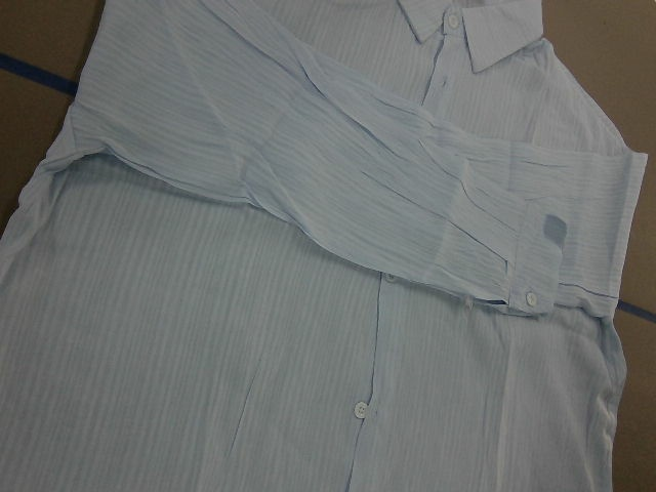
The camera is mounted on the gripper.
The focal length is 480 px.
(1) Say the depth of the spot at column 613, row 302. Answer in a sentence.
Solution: From the viewpoint of this photo, the spot at column 613, row 302 is 19.0 inches away.
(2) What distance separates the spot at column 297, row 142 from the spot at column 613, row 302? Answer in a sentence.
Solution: The Euclidean distance from the spot at column 297, row 142 to the spot at column 613, row 302 measures 14.1 inches.
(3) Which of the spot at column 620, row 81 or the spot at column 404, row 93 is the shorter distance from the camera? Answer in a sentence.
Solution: Depth-wise, of the spot at column 620, row 81 and the spot at column 404, row 93, the nearer is the spot at column 404, row 93.
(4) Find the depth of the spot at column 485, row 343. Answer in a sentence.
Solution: The distance between the camera and the spot at column 485, row 343 comes out to 16.9 inches.
